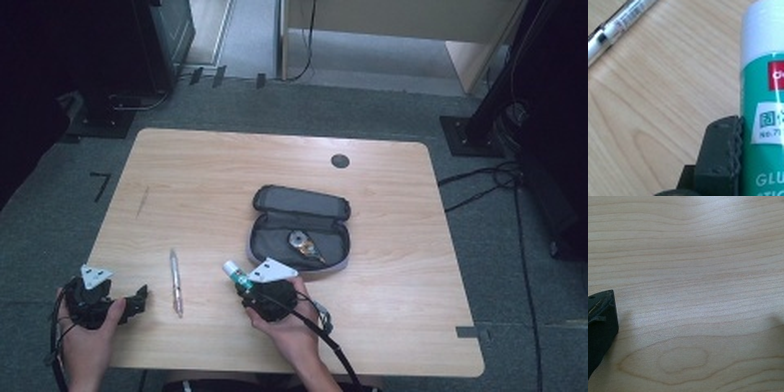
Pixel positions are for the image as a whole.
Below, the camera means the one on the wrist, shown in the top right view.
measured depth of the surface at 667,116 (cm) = 17
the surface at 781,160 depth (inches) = 3
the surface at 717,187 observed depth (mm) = 73
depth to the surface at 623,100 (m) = 0.19
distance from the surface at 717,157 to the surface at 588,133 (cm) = 11
